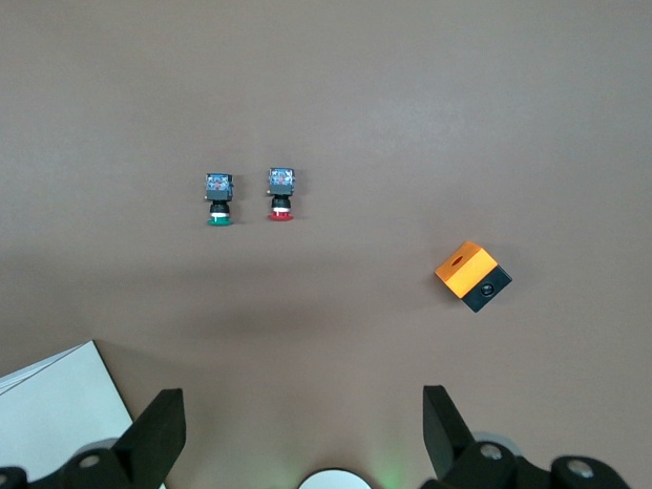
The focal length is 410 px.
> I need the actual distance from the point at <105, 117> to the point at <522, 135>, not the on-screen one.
My estimate is 64.4 centimeters.
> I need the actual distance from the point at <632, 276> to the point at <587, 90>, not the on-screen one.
My estimate is 29.7 centimeters.
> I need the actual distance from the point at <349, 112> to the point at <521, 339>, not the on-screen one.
My estimate is 45.6 centimeters.
